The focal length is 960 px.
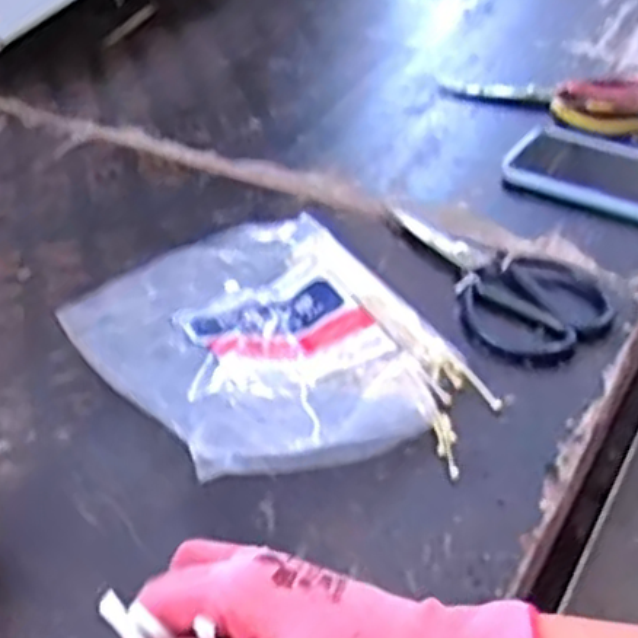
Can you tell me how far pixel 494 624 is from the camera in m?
0.352

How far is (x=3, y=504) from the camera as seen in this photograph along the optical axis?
1.784 feet

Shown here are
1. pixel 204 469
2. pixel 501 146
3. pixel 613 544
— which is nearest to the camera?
pixel 204 469

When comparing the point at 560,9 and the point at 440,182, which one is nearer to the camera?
the point at 440,182

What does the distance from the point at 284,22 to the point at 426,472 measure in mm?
655

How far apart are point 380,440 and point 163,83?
534 mm

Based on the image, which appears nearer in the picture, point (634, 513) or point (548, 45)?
point (548, 45)

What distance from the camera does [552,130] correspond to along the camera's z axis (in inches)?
33.18

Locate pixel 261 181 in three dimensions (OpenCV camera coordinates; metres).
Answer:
(-0.049, -0.114, 0.797)

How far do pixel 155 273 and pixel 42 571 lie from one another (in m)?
0.259

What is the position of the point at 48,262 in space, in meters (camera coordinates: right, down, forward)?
(-0.208, -0.043, 0.730)

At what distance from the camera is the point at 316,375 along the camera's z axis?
0.588 meters

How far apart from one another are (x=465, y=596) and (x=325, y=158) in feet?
1.440

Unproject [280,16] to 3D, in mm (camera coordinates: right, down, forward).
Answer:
(-44, -334, 1075)

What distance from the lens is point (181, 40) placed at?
1043 mm

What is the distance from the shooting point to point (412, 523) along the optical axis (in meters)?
0.529

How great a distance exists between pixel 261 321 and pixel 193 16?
1.930ft

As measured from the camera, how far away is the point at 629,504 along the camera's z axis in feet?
3.870

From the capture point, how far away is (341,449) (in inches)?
20.93

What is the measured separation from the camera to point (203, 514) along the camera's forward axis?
539 mm

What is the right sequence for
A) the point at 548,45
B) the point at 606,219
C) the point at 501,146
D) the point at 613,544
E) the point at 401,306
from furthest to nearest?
the point at 613,544 > the point at 548,45 > the point at 501,146 > the point at 606,219 > the point at 401,306

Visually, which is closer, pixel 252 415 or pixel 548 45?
pixel 252 415

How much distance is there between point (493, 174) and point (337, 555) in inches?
15.18
